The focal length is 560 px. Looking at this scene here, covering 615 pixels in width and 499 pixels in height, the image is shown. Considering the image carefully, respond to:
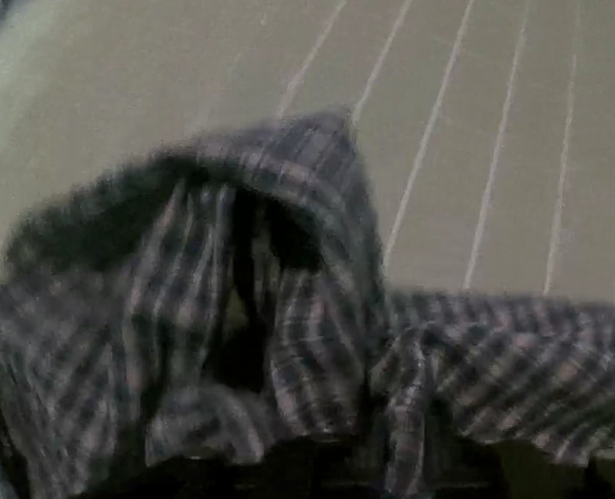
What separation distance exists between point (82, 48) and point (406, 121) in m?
0.199

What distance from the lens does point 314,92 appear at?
29.5 cm

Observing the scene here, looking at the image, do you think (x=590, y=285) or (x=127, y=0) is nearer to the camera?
(x=590, y=285)

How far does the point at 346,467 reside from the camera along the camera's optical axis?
3.72 inches

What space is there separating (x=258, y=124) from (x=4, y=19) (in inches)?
8.42

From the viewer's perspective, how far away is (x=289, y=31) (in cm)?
31.6

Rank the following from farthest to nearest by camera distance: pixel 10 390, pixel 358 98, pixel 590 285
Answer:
pixel 358 98
pixel 590 285
pixel 10 390

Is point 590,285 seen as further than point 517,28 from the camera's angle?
No

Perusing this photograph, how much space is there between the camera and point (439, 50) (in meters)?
0.314

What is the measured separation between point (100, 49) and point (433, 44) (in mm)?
198

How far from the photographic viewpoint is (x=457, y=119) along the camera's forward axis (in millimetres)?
290

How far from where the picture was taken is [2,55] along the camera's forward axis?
30.9 centimetres

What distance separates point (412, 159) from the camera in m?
0.277

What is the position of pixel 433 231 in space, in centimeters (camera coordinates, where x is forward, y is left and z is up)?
(25.8, -5.8, 0.8)

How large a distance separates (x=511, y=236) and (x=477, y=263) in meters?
0.024

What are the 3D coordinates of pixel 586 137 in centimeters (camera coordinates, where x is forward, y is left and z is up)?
(29.0, -15.6, 6.7)

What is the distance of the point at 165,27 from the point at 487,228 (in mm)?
222

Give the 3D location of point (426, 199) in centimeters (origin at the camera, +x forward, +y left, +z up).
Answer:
(26.6, -5.6, 2.4)

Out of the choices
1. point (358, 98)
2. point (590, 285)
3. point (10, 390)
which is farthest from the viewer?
point (358, 98)

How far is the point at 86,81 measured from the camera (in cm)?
29.8

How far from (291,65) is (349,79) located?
3.3 centimetres

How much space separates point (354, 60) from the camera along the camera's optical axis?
0.307 m
